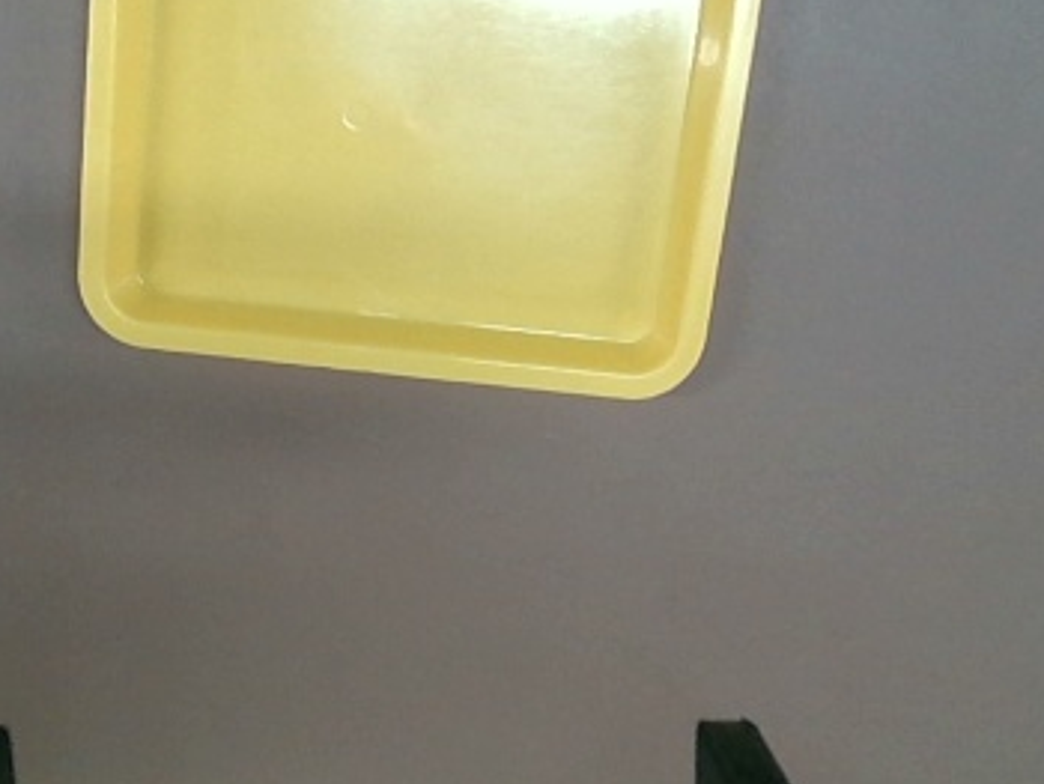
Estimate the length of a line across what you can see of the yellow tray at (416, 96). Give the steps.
True size ≈ 33.0 cm
Edge pixels: (88, 77), (735, 147)
Size in pixels = sqrt((735 - 88)^2 + (147 - 77)^2) = 651 px
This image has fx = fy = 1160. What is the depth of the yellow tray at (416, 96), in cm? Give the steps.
Distance = focal length * true size / size in pixels = 1160 * 33.0 / 651 = 58.8 cm
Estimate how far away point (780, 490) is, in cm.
65.6
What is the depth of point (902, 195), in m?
0.618
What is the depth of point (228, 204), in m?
0.626
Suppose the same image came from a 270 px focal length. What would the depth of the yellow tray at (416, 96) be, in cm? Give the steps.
Distance = focal length * true size / size in pixels = 270 * 33.0 / 651 = 13.7 cm
